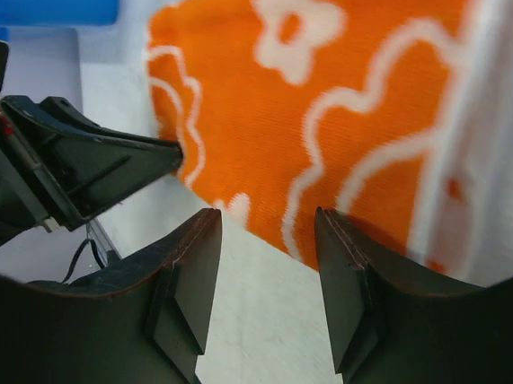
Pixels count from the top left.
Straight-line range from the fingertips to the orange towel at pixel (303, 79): 5.8 centimetres.
